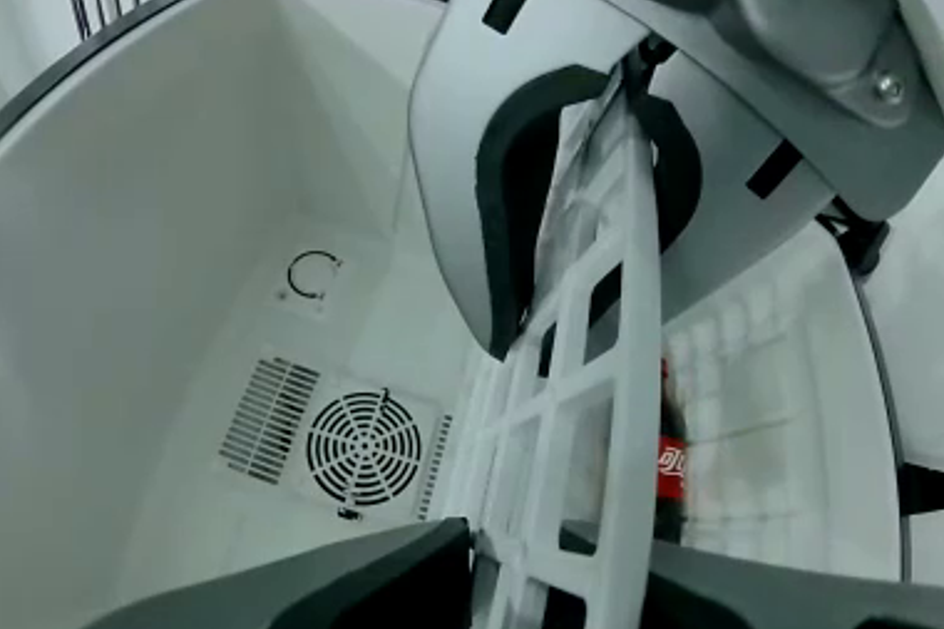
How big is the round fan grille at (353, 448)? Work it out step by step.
Physical size ≈ 8.1 cm
Opposite edges: (306, 448), (421, 448)
Size in the image = 421 - 306 = 115 px
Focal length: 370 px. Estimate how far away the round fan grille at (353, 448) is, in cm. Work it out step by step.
Depth = focal length * physical size / size in the image = 370 * 8.1 / 115 = 26.1 cm
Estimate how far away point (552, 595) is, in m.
0.074
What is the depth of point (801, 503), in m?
0.180
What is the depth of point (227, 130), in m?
0.170
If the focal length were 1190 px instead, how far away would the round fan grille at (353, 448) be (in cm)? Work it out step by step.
Depth = focal length * physical size / size in the image = 1190 * 8.1 / 115 = 83.8 cm
